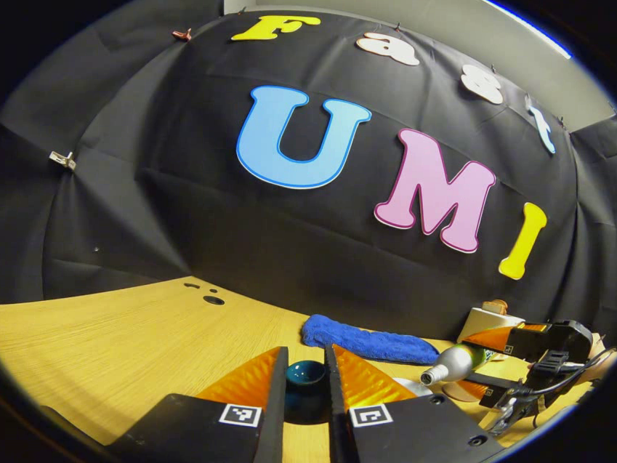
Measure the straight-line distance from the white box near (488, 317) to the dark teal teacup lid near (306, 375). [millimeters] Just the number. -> 664
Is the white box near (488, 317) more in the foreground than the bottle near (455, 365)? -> No
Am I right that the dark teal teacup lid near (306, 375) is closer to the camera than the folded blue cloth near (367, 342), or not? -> Yes
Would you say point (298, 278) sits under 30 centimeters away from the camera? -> No
